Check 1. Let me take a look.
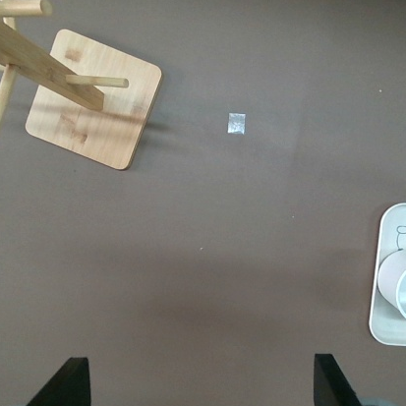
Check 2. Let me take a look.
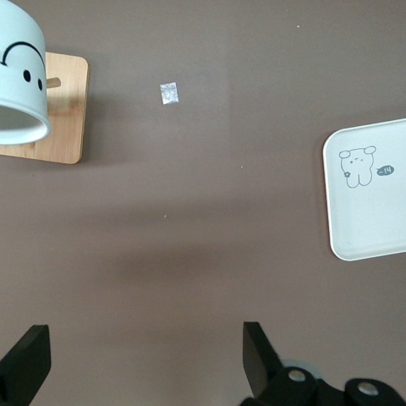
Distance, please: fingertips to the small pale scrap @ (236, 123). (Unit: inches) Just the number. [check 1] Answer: 17.6
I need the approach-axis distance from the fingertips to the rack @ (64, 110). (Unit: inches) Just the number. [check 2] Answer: 13.7
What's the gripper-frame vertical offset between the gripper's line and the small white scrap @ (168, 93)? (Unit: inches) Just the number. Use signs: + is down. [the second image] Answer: -8.0
